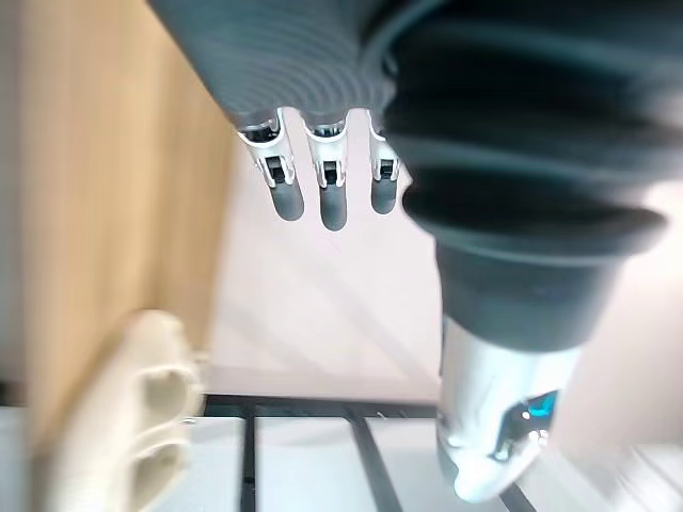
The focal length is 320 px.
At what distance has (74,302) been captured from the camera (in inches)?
8.14

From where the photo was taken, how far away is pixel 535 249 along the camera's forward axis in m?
0.05

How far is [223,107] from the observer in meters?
0.07

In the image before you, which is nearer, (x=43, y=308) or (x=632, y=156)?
(x=632, y=156)

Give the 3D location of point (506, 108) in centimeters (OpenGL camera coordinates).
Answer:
(2.0, 2.0, -4.2)

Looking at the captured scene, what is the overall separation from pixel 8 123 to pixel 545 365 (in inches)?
8.71

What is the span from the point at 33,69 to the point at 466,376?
21.1cm

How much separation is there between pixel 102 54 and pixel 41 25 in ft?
0.18

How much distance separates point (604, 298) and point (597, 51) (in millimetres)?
40

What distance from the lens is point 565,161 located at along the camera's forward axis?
41 millimetres

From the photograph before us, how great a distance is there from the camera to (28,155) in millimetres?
146

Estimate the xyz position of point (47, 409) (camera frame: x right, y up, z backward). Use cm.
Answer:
(-18.8, -9.0, -19.7)

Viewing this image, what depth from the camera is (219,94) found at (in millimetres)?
63

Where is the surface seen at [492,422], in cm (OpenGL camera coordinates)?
(3.1, -3.5, -7.1)

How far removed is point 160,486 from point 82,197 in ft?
0.88

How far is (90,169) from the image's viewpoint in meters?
0.20

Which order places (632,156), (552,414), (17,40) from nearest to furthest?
1. (632,156)
2. (552,414)
3. (17,40)

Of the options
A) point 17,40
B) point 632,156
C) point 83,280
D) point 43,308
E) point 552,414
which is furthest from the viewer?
point 83,280

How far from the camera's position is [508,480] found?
80 mm

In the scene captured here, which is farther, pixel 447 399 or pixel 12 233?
pixel 12 233

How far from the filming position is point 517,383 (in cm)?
6.4

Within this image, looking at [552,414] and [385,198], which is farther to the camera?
[385,198]
